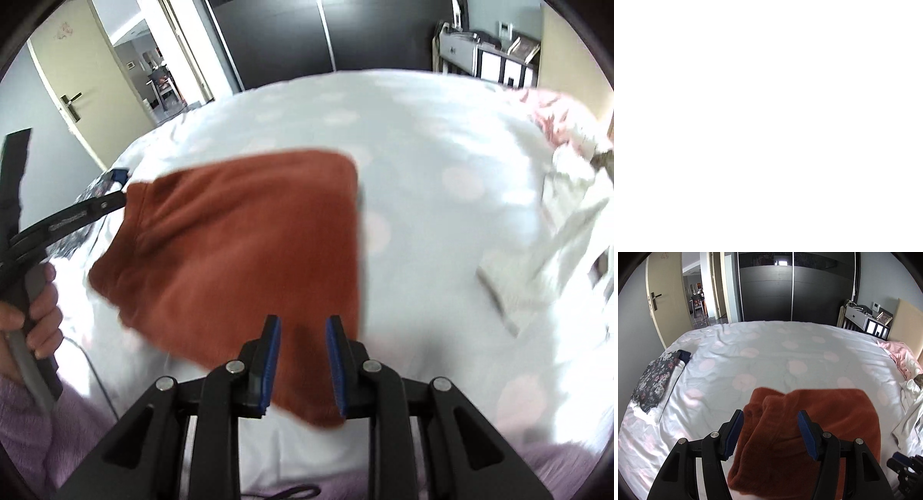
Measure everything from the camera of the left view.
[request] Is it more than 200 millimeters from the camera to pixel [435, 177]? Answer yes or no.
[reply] Yes.
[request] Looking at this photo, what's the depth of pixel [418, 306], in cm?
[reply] Roughly 21.7 centimeters from the viewpoint.
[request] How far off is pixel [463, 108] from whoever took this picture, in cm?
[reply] It's roughly 38.6 centimeters from the lens.
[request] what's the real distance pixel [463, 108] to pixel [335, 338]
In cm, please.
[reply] Roughly 62.4 centimeters.
